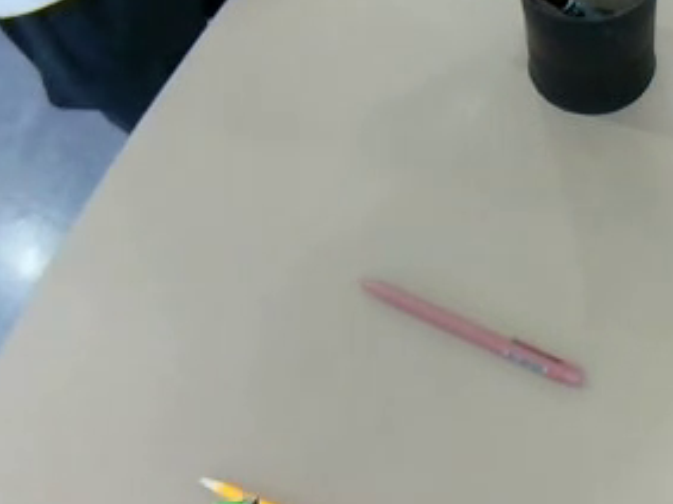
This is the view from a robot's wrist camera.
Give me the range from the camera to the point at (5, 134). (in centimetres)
198.3
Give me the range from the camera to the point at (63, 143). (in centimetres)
190.9
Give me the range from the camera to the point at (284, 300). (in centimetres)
53.1
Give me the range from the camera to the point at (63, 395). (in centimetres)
55.4
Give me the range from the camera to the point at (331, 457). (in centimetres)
48.6
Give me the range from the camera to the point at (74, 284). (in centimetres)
58.4
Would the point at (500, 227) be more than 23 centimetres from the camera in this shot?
yes
